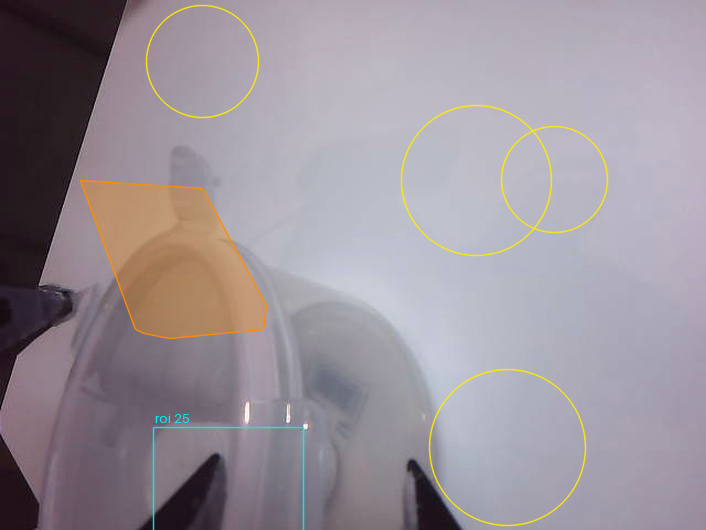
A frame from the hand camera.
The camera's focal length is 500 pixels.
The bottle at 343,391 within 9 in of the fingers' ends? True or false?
true
